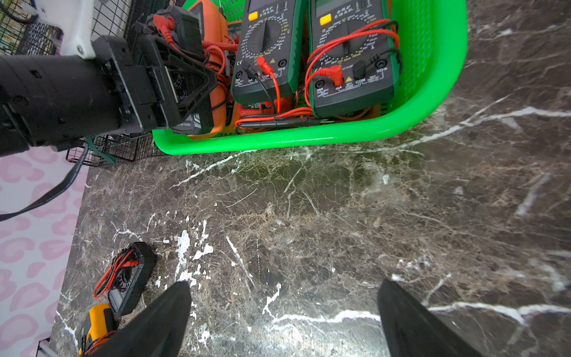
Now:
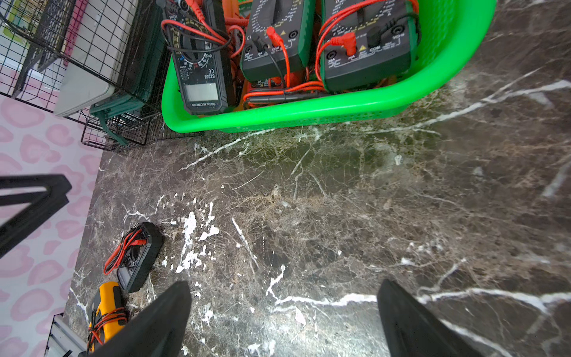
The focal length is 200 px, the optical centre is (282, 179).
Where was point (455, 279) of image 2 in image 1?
[442, 294]
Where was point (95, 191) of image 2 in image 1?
[82, 208]
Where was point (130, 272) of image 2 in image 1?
[122, 294]
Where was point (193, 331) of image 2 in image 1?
[190, 353]
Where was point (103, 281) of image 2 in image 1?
[93, 304]
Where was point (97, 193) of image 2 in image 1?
[84, 211]
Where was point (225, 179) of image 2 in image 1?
[218, 197]
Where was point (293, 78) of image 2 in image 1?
[283, 100]
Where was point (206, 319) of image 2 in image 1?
[203, 339]
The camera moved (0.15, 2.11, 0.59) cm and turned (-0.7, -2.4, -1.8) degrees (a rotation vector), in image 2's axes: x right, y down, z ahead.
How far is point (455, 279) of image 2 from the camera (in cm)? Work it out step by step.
In image 1: (442, 294)
Lens distortion: small, but non-square pixels can throw off triangulation
Depth ≈ 18.3 cm
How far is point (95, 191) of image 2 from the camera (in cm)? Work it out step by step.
In image 1: (82, 208)
Lens distortion: small
Without the rotation = (82, 208) rotated by (0.7, 2.4, 1.8) degrees = (98, 199)
Parallax in y = 199 − 191 = 8 px, too small to triangulate
Depth ≈ 60.0 cm
